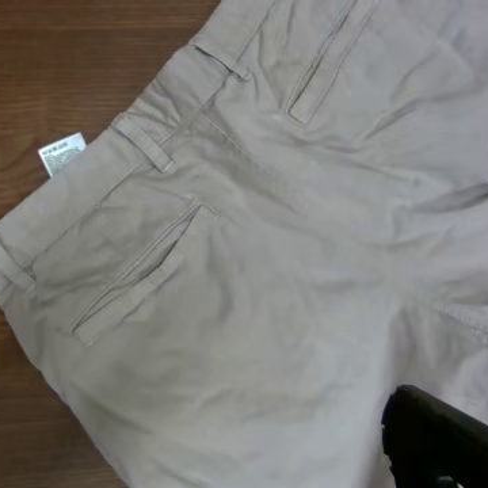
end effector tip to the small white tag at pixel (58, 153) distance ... 295 mm
